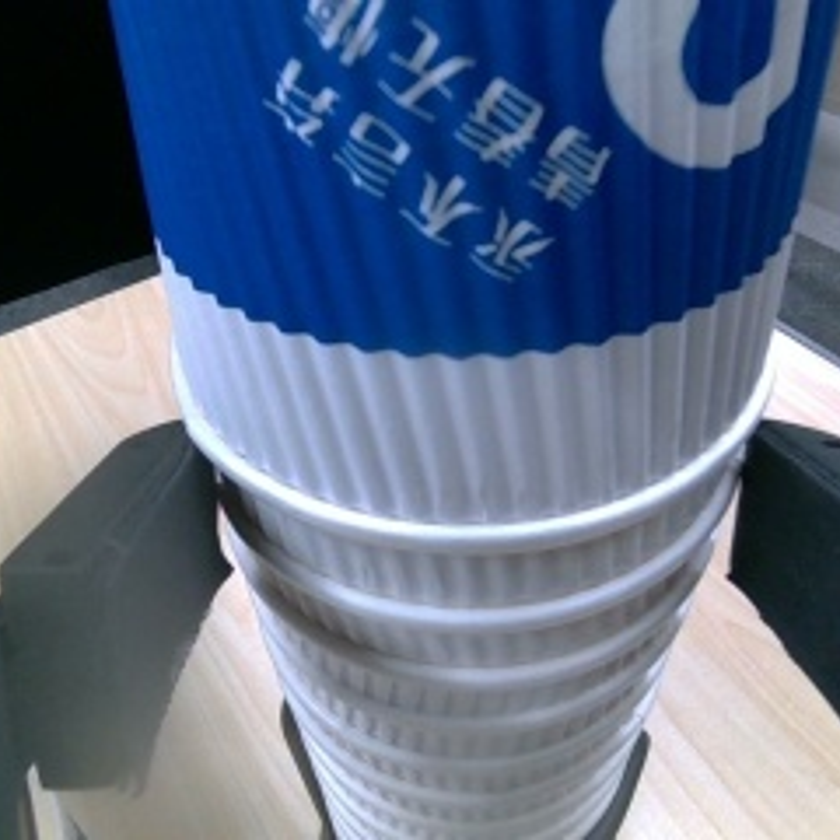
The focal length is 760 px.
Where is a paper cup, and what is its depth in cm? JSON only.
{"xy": [474, 187], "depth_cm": 4.8}
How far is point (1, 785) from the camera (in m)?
0.048
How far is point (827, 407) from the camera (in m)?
0.422
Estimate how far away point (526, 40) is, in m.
0.044
